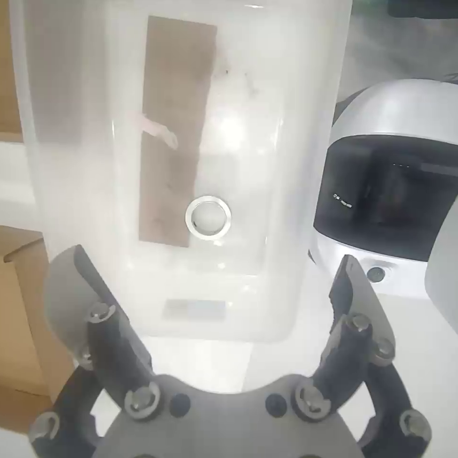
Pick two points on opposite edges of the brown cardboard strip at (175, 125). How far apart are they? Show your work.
True size ≈ 22.0 cm
Opposite edges: (167, 244), (183, 21)
Apparent size = √((183 - 167)² + (244 - 21)²) = 224 px
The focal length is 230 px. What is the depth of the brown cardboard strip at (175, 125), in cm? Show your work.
Depth = focal length × true size / apparent size = 230 × 22.0 / 224 = 22.6 cm
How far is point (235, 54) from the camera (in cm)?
20.4
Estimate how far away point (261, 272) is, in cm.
28.3
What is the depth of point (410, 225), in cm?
64.9
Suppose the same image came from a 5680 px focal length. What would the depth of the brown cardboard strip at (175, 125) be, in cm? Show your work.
Depth = focal length × true size / apparent size = 5680 × 22.0 / 224 = 557.9 cm
